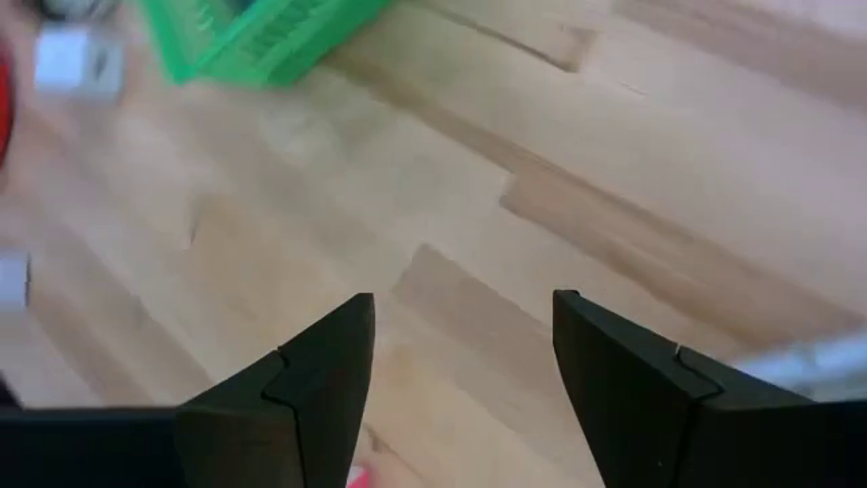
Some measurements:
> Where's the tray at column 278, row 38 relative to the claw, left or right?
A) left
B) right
A) left
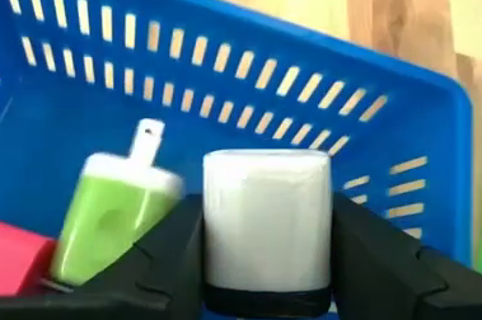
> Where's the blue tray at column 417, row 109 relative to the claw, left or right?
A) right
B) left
A) right
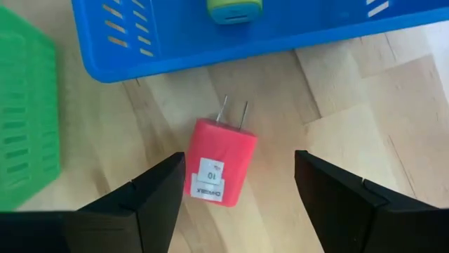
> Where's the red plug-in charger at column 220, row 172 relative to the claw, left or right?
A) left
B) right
A) left
